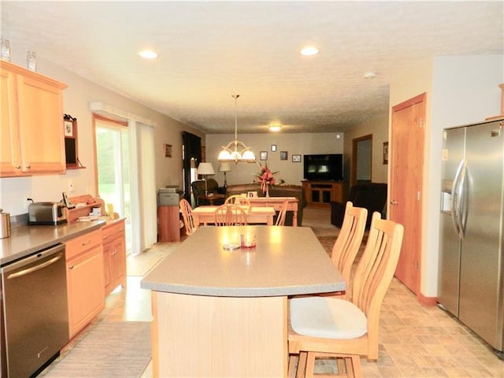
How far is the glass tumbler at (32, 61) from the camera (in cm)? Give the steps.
Edge pixels: (31, 51), (31, 71)
True size ≈ 15.7 cm
Size in pixels = 71 − 51 = 20 px
Focal length ≈ 330 px
Depth = focal length × true size / size in pixels = 330 × 15.7 / 20 = 259.1 cm
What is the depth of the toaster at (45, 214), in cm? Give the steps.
Edge pixels: (28, 214), (66, 214)
True size ≈ 33.1 cm
Size in pixels = 66 − 28 = 38 px
Depth = focal length × true size / size in pixels = 330 × 33.1 / 38 = 287.4 cm
